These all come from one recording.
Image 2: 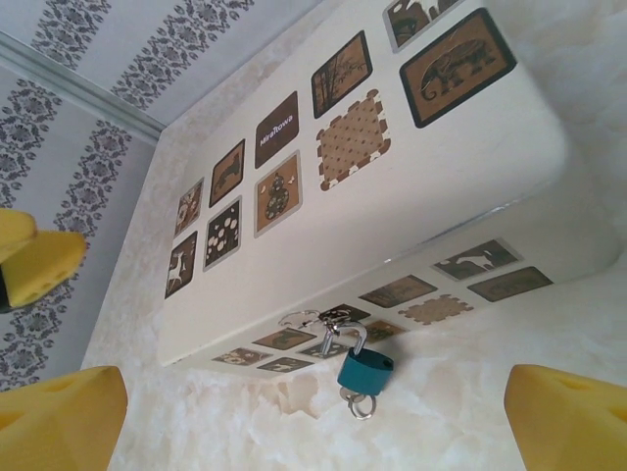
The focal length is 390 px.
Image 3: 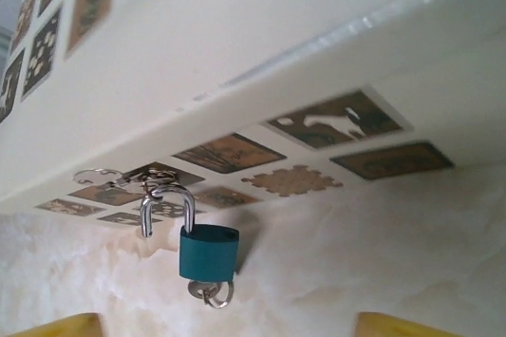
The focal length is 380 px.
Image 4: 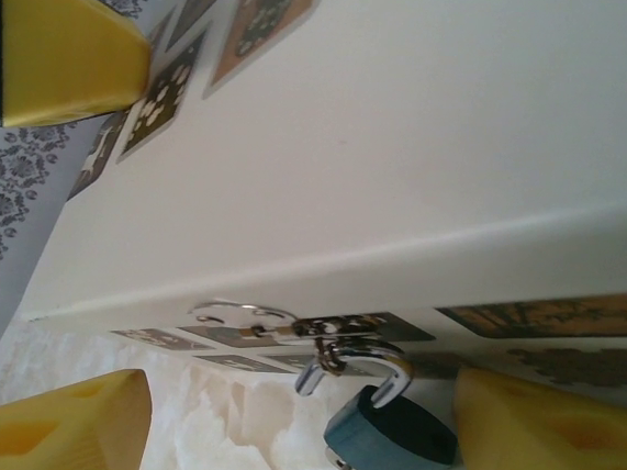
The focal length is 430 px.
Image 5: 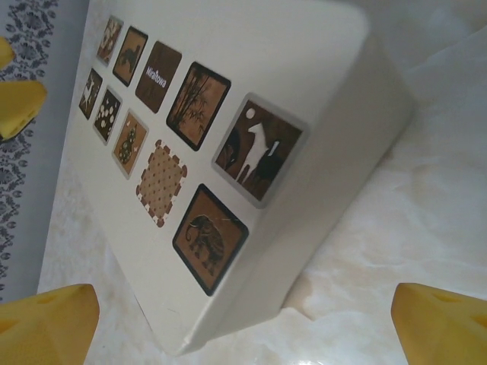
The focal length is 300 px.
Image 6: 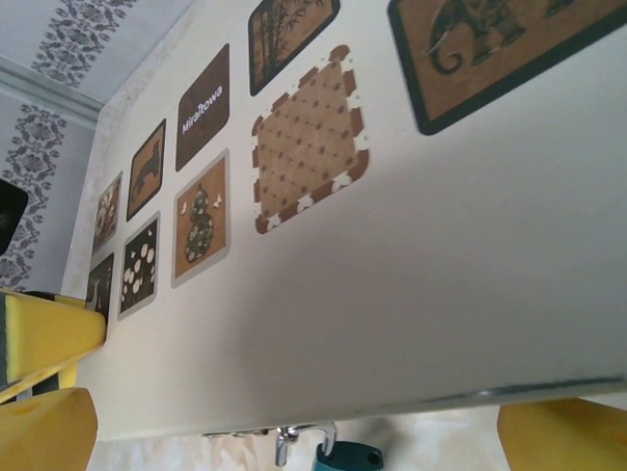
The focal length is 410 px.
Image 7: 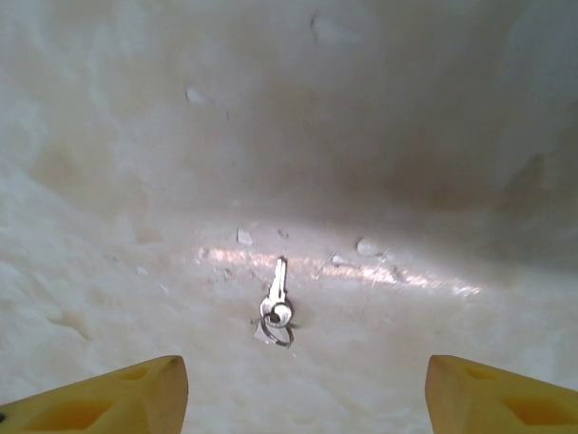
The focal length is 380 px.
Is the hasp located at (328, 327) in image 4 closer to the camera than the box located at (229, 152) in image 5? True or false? True
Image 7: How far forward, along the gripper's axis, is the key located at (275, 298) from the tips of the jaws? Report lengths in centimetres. 5.5
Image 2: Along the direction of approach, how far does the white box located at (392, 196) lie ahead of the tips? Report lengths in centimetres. 6.9
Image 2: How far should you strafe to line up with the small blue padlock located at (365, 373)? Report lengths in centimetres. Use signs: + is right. 2.7
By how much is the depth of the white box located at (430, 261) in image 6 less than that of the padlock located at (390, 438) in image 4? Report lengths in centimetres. 2.5
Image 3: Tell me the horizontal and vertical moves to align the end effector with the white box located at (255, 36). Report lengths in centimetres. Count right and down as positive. 0.5, -6.8
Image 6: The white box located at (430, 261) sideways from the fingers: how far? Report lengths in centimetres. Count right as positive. 2.3
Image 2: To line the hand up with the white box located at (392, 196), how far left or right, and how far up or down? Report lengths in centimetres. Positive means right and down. 2.9, -2.4
